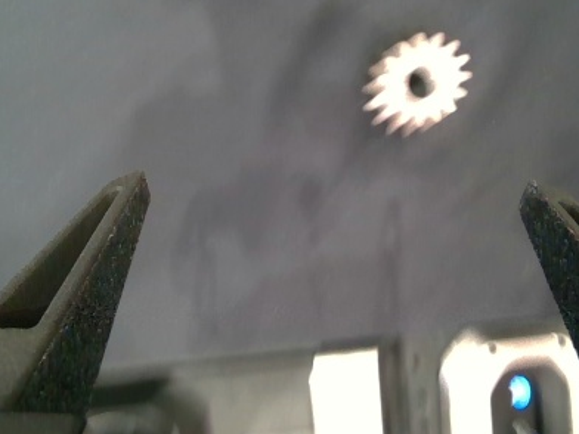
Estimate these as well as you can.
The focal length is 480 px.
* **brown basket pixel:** No brown basket visible.
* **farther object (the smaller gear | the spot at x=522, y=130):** The spot at x=522, y=130.
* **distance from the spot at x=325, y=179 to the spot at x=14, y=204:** 6.3 inches.
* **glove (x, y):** Glove not found.
